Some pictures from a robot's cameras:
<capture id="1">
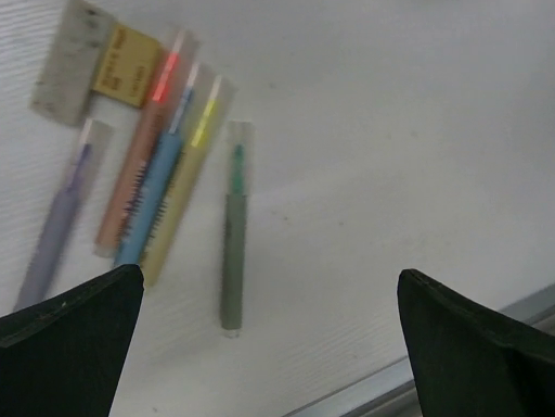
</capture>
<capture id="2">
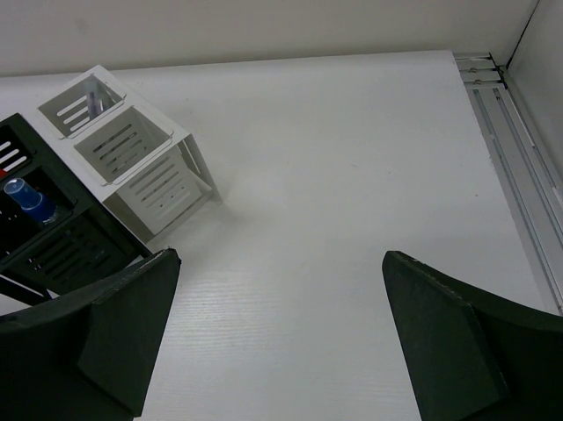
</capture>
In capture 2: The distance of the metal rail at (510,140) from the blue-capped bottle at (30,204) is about 582 mm.
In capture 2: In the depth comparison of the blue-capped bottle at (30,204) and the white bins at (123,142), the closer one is the blue-capped bottle.
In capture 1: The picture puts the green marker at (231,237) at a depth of 232 mm.
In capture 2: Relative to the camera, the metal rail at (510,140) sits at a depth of 481 mm.
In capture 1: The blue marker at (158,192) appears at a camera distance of 212 mm.
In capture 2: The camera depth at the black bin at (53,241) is 311 mm.
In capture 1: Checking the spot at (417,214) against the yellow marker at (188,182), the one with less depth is the yellow marker at (188,182).
